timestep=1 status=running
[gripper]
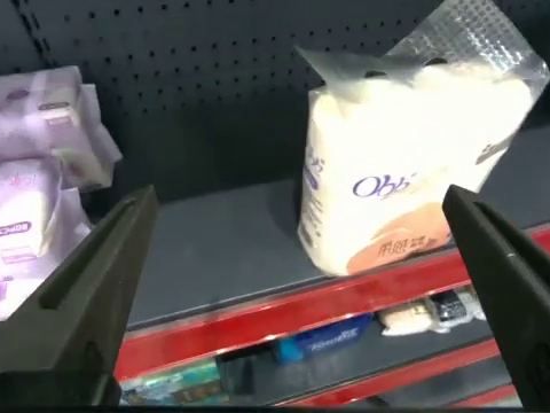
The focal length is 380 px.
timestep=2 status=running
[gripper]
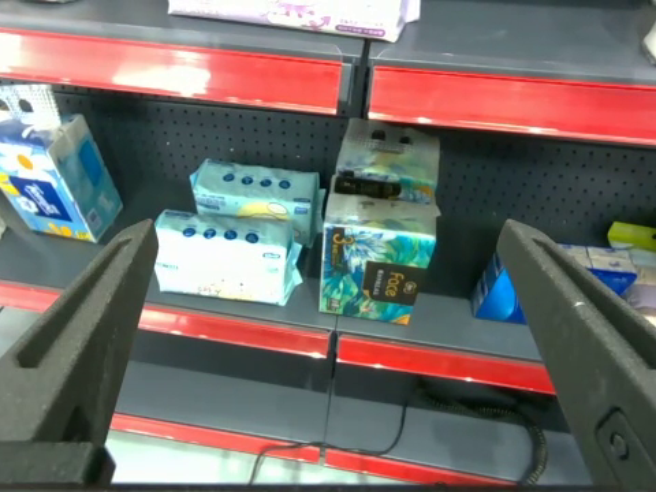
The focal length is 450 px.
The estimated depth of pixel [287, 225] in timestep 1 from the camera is 14.9 inches.
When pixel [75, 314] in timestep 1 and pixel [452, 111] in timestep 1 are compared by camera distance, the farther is pixel [452, 111] in timestep 1.
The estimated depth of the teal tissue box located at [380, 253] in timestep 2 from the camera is 21.6 inches.
